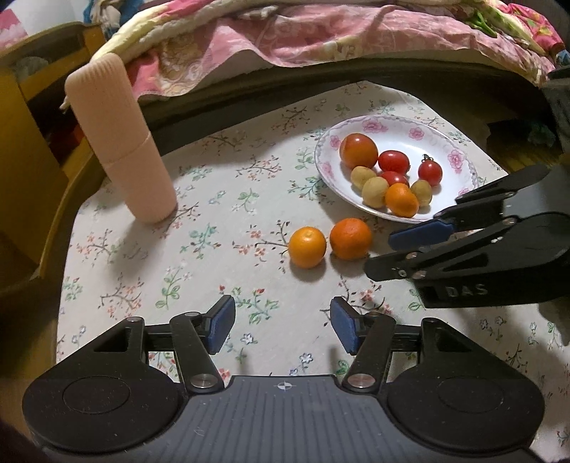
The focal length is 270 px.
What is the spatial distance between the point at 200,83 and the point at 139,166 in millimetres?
164

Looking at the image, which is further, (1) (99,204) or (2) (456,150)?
(1) (99,204)

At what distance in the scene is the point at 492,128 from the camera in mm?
695

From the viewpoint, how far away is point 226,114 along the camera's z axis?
1.081 ft

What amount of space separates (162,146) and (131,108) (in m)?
0.140

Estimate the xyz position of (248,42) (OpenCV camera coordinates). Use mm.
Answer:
(-43, -242, 259)

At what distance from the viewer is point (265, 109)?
0.345 meters

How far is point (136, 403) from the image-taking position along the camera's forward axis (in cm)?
4.4

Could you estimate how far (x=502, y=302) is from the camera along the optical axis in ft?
0.271

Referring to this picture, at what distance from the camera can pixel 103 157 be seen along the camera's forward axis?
0.639ft

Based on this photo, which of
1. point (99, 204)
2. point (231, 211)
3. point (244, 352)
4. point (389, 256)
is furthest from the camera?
point (99, 204)

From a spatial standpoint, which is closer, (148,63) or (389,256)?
(389,256)

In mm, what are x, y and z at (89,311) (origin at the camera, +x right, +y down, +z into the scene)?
(-199, 73, 212)

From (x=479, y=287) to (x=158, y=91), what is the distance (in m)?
0.343

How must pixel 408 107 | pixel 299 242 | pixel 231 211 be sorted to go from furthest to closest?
pixel 408 107 → pixel 231 211 → pixel 299 242

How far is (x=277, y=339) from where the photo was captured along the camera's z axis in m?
0.192

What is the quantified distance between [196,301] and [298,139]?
0.246m

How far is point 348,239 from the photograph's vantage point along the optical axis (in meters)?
0.206

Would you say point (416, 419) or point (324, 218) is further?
point (324, 218)

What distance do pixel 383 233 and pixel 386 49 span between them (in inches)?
12.60

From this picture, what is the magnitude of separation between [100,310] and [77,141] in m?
0.983

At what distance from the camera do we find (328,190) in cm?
28.2

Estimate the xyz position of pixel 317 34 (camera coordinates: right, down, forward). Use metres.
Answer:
(0.047, -0.289, 0.292)
